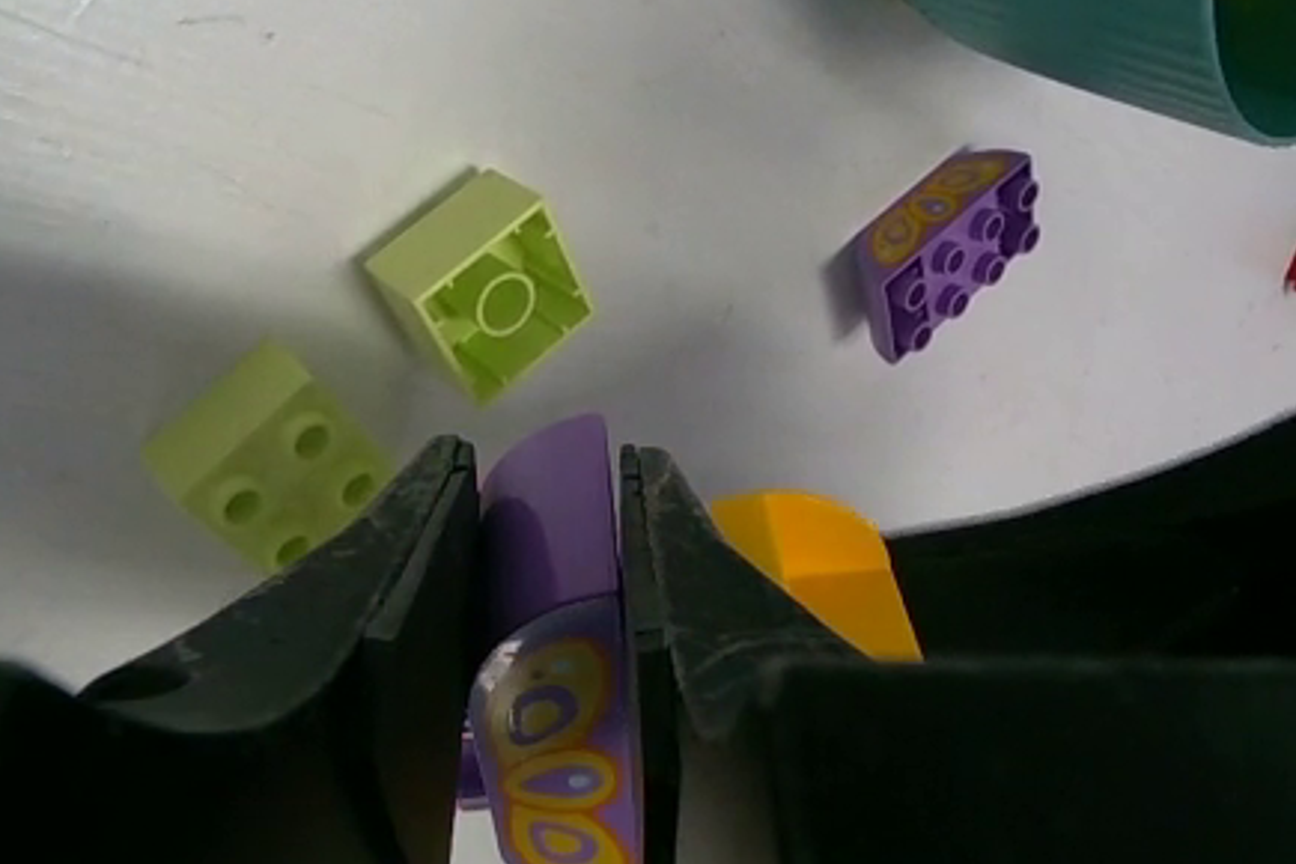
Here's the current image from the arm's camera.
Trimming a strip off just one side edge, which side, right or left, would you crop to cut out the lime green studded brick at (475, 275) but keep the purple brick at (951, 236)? left
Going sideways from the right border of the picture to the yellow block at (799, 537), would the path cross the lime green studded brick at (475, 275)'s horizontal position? no
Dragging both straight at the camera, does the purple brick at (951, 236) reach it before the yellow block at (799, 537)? no
